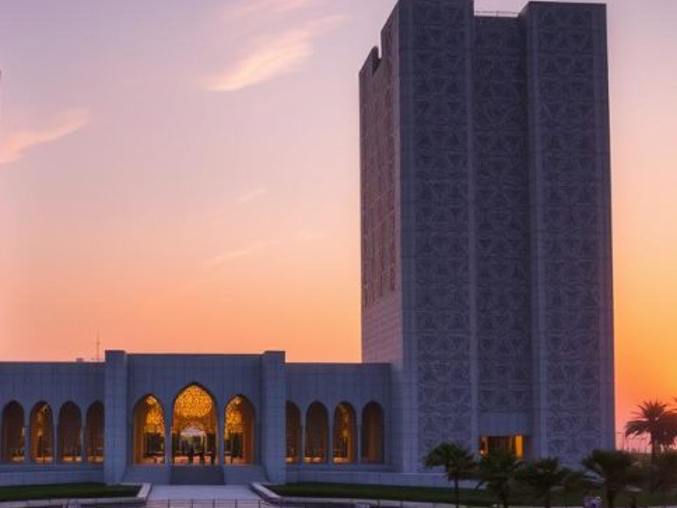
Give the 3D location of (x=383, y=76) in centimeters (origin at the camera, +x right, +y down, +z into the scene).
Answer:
(290, -1168, 7225)

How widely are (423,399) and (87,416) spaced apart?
81.6ft

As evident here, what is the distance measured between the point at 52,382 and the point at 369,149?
27.4m

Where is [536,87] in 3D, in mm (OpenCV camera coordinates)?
(11925, -10112, 68113)

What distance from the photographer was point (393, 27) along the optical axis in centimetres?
6914

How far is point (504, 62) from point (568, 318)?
53.6ft

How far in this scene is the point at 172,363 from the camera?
67726 millimetres

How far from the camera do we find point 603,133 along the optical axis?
6871 cm

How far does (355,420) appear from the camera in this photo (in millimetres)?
69820

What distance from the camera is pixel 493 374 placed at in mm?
67111

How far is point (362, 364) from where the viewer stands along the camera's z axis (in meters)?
70.1

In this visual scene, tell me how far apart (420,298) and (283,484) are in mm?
14300

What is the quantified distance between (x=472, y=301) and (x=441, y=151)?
30.6 ft

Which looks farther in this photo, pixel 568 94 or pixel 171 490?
pixel 568 94

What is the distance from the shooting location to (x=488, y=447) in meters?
67.3

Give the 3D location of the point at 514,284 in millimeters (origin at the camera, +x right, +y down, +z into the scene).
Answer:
(10601, 1924, 67438)

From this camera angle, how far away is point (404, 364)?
66261 millimetres

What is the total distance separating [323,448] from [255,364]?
41.4ft

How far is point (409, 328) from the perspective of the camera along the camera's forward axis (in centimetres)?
6613

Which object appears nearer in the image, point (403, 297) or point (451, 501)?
point (451, 501)
